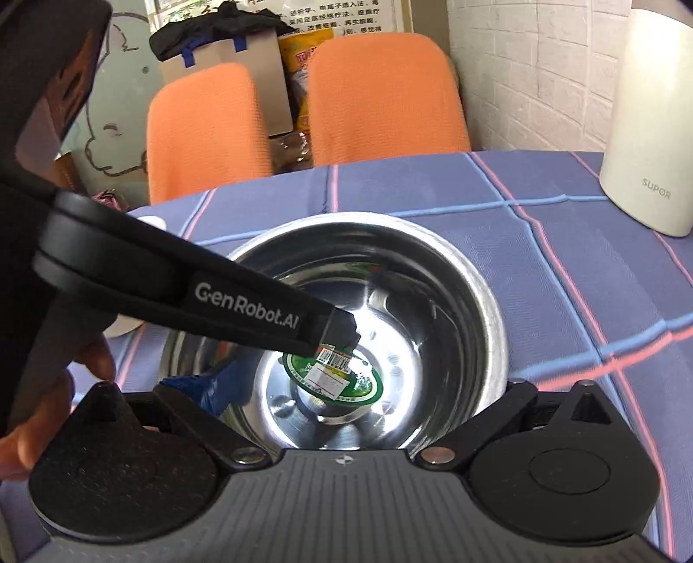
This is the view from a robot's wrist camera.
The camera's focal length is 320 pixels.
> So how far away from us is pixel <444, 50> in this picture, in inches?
~37.0 in
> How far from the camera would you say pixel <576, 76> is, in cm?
~37.3 cm
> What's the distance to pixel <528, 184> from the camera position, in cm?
~27.6 cm
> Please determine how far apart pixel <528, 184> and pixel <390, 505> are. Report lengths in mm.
~320 mm
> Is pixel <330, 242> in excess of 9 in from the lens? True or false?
false
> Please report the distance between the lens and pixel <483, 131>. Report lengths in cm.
~86.5 cm
